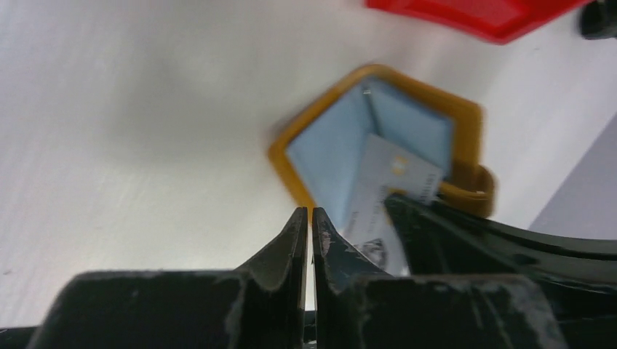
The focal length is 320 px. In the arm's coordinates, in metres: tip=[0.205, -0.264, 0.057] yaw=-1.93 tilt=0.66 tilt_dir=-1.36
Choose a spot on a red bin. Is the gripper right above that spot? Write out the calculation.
Red bin: at (498, 19)
Spot straight below the gripper: (263, 170)
Error right in the image ≈ 0.134 m
Error up in the image ≈ 0.077 m
Image right, in the arm's axes = (cos(yaw), sin(yaw)) = (cos(-1.93), sin(-1.93)) = (-0.352, -0.936)
Image up, in the arm's axes = (-sin(yaw), cos(yaw)) = (0.936, -0.352)
Move = error right * image right + error up * image up = 0.134 * (-0.352, -0.936) + 0.077 * (0.936, -0.352) = (0.025, -0.153) m
Goal = tip + move = (0.205, -0.264) + (0.025, -0.153) = (0.230, -0.417) m
Distance to move = sqrt(0.025^2 + (-0.153)^2) = 0.155 m
Lined up (within 0.02 m)? 0.155 >= 0.02, so no
